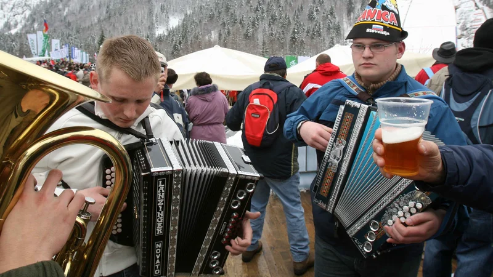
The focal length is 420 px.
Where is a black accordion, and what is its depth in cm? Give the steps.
Pixel: (363, 181)
Edges: (341, 106), (384, 250)
Size in pixels = sqrt((384 - 341)^2 + (250 - 106)^2) = 150 px
Real size ≈ 44.1 cm
Depth = focal length * real size / size in pixels = 420 * 44.1 / 150 = 123.5 cm
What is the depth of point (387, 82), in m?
1.31
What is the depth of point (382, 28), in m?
1.32
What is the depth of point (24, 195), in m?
0.87
